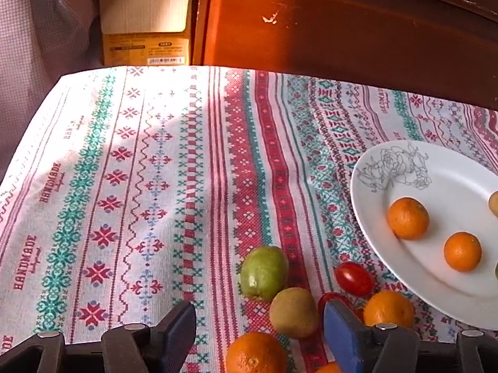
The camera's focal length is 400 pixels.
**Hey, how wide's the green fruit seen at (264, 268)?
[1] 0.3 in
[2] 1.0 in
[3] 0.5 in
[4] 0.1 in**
2

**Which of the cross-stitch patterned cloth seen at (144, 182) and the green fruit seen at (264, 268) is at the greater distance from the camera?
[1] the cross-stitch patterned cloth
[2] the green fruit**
1

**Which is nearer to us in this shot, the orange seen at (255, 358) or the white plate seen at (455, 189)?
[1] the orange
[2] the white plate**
1

